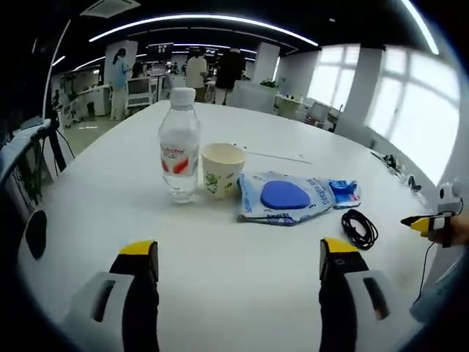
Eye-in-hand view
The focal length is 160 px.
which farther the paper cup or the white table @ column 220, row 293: the paper cup
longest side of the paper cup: 9.5cm
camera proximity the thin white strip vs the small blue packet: the small blue packet
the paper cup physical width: 6.1cm
